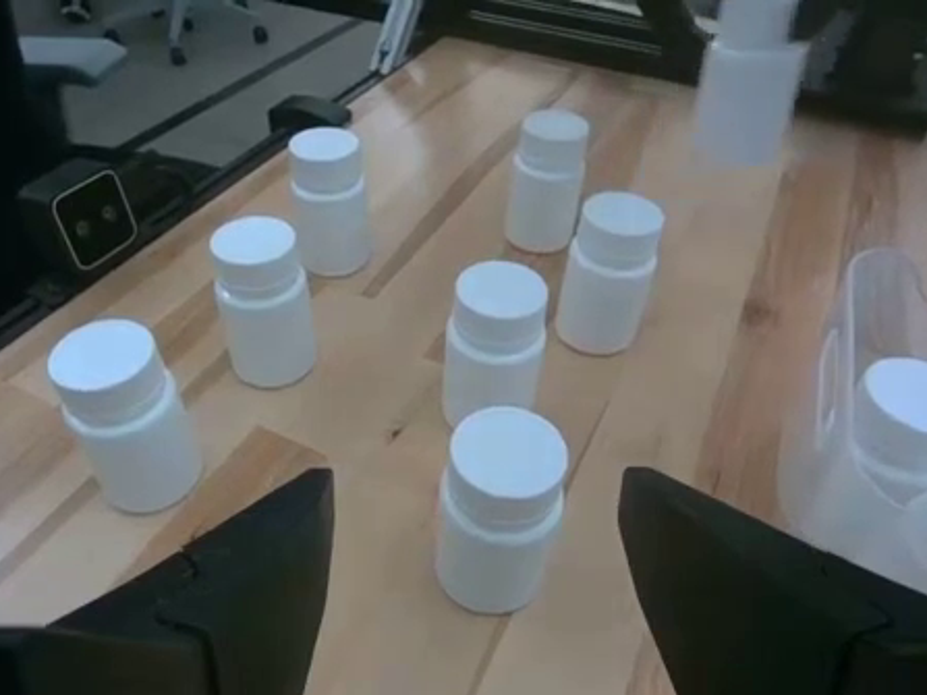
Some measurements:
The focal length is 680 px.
Q1. Horizontally in the camera view, the space between the bottle at (125, 415) and the cap at (507, 447) lies on which side of the cap at (507, 447), right or left?
A1. left

Q2. Would cropping away the right half of this picture keep the bottle at (125, 415) in view?
A2. yes

